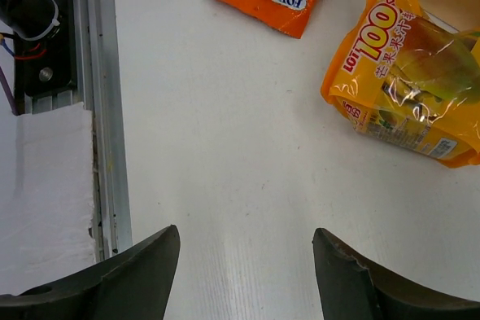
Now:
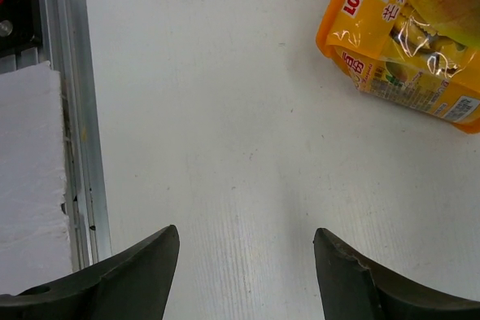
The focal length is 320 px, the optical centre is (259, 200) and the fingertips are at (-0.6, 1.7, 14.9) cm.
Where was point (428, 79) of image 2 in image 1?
[414, 124]
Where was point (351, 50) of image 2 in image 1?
[350, 100]
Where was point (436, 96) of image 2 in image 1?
[421, 137]
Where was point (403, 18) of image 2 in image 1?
[392, 75]
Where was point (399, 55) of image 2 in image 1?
[389, 105]
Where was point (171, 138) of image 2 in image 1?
[191, 171]
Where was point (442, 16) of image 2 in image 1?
[422, 76]
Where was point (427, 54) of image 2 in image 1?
[412, 104]
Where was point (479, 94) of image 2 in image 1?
[455, 137]
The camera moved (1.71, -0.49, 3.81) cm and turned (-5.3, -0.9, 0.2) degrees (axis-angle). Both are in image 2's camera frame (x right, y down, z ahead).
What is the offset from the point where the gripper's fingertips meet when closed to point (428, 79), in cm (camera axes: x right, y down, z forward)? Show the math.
Same point in image 1: (414, 124)
Lens distortion: small
Corrected for the turn = (414, 124) rotated by (5.3, 0.9, -0.2) degrees = (424, 91)
Shift in y = 91 − 79 = 12 px
Pixels from centre = 91 − 200 = -109 px
Depth = (focal length × move down − pixels from centre × move ahead) ÷ shift = (320 × (-0.49) − (-109) × 3.81) ÷ 12 = (-156.8 − (-415.29)) ÷ 12 = 258.49 ÷ 12 = 21.5 cm
Right of the camera ≈ 11.6 cm
Down from the camera ≈ -8.2 cm
Offset = (right, down, depth) − fingertips = (11.6, -8.2, 21.5) − (-0.6, 1.7, 14.9) = (12.2, -9.9, 6.6) cm
Between the fingers? no
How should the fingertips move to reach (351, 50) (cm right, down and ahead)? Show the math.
Same point in image 1: (350, 100)
Lens distortion: small
Corrected for the turn = (350, 100) rotated by (5.3, 0.9, -0.2) degrees = (358, 66)
Shift in y = 66 − 50 = 16 px
Pixels from centre = 66 − 200 = -134 px
Depth = (focal length × move down − pixels from centre × move ahead) ÷ shift = (320 × (-0.49) − (-134) × 3.81) ÷ 16 = (-156.8 − (-510.54)) ÷ 16 = 353.74 ÷ 16 = 22.1 cm
Right of the camera ≈ 6.5 cm
Down from the camera ≈ -10.4 cm
Offset = (right, down, depth) − fingertips = (6.5, -10.4, 22.1) − (-0.6, 1.7, 14.9) = (7.1, -12.1, 7.2) cm
Between the fingers? no
